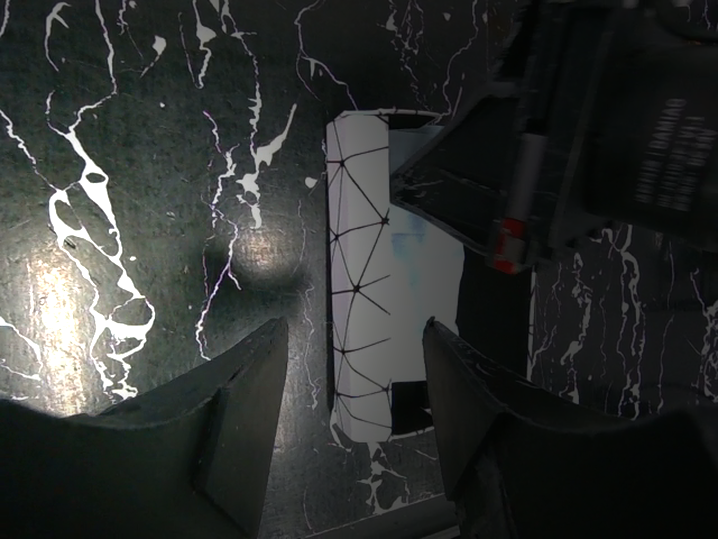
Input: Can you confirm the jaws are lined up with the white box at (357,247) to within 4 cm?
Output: yes
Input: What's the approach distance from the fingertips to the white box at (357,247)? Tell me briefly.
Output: About 6.4 cm along the axis.
